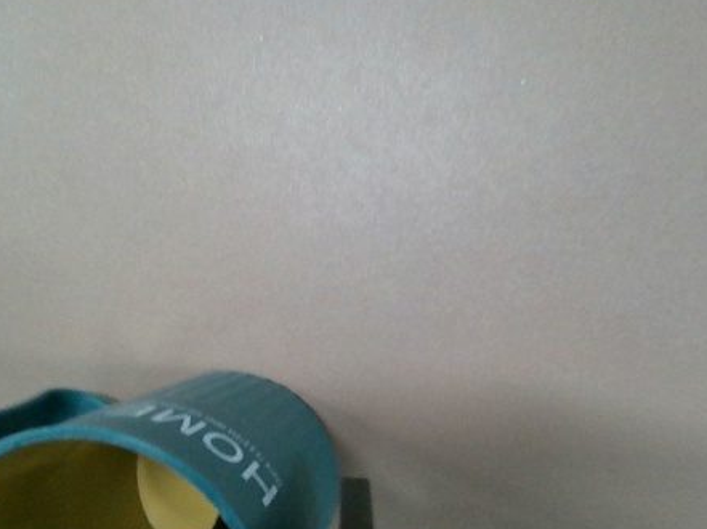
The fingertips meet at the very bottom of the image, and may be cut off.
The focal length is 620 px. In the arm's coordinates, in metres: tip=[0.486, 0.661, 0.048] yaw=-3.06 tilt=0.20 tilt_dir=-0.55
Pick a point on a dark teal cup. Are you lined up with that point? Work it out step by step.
Dark teal cup: at (215, 440)
Going straight down, the gripper lands at: (304, 515)
Error right in the image ≈ -0.017 m
Error up in the image ≈ 0.024 m
Image right, in the arm's axes = (cos(yaw), sin(yaw)) = (cos(-3.06), sin(-3.06)) = (-0.997, -0.082)
Image up, in the arm's axes = (-sin(yaw), cos(yaw)) = (0.082, -0.997)
Move = error right × image right + error up × image up = -0.017 × (-0.997, -0.082) + 0.024 × (0.082, -0.997) = (0.019, -0.023) m
Target = tip + move = (0.486, 0.661) + (0.019, -0.023) = (0.505, 0.638) m
Length of the move = √(0.019² + (-0.023)²) = 0.030 m
Lined up (within 0.02 m)? 0.030 ≥ 0.02, so no
